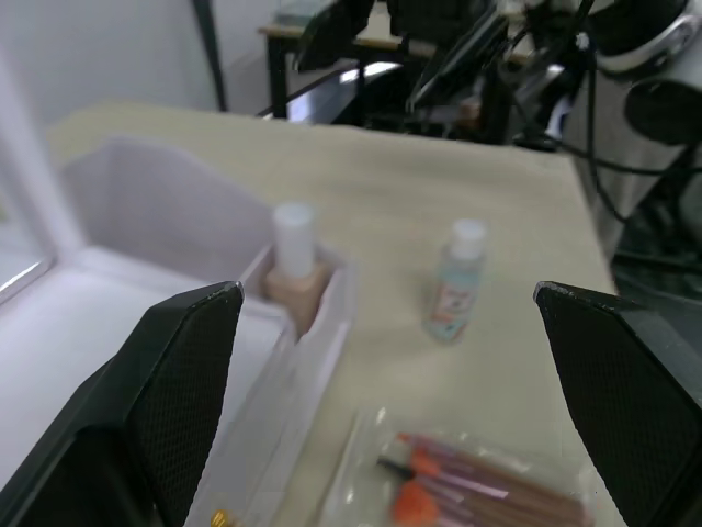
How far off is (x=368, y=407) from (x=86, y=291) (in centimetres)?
19.1

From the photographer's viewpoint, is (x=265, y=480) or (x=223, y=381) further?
(x=265, y=480)

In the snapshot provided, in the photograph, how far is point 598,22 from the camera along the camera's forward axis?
0.982ft

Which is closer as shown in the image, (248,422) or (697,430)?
(697,430)

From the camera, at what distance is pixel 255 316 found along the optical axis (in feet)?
0.648

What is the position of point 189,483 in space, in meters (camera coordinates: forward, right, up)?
(0.070, -0.026, -0.036)

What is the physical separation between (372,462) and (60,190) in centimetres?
23.0

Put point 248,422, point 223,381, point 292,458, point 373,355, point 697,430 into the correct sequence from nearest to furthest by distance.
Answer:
point 697,430
point 223,381
point 248,422
point 292,458
point 373,355

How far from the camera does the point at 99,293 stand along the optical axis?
20.9cm

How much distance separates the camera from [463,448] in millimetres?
279

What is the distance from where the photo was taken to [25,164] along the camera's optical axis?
183 mm

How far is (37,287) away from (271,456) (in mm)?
136

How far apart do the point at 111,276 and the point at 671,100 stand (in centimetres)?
39.9

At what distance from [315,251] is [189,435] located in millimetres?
240

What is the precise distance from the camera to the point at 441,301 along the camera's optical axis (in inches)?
12.85

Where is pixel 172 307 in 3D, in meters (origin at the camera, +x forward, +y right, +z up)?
(0.074, -0.031, -0.008)

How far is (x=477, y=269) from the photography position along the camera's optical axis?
11.79 inches

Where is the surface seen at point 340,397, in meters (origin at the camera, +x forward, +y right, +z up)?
(0.310, -0.007, -0.098)

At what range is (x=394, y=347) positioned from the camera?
0.348m

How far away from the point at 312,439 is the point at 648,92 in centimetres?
35.5

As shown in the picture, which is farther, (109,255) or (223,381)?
(109,255)

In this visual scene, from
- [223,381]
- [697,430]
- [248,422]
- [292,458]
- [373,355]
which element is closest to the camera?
[697,430]

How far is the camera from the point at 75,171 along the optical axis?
0.279m
